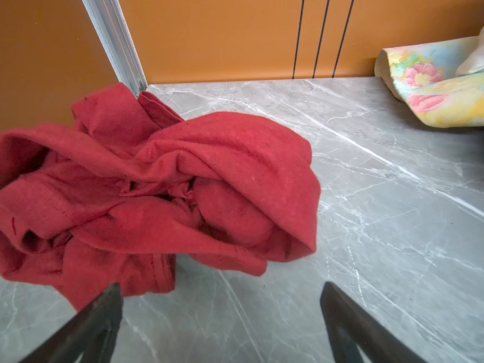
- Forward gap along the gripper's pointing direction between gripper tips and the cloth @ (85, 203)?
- Approx. 7.2 cm.
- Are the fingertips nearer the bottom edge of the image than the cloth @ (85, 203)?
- Yes.
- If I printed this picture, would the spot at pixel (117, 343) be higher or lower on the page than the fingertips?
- Lower.
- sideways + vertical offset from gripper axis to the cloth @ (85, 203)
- Left by 10.5 cm / up by 0.2 cm.
